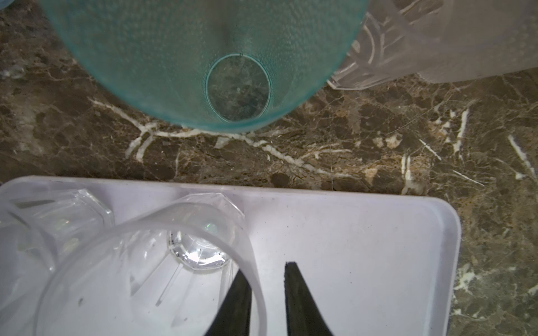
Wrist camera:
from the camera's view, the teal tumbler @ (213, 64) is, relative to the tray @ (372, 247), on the left.
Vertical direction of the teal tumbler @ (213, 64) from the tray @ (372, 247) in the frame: up
